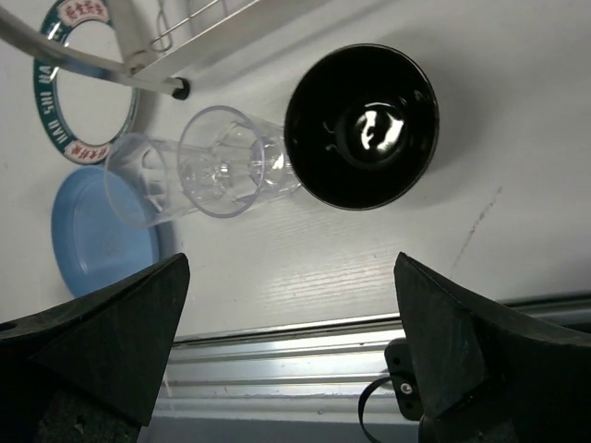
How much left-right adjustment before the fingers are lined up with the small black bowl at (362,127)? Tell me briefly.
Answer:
52 mm to the right, more or less.
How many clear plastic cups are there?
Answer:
Two
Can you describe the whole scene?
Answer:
A pale surface holds a shiny black bowl, clear plastic cups, a blue dish and a white plate with a green and red patterned rim. Part of a metal and wire rack is at the top left, and a metal rail runs along the lower part of the view. Two dark gripper fingers reach in from the bottom corners.
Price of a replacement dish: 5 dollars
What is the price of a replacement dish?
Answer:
5 dollars
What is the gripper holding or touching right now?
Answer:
Nothing, it looks empty
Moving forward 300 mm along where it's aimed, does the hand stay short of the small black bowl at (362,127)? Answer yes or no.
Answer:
No.
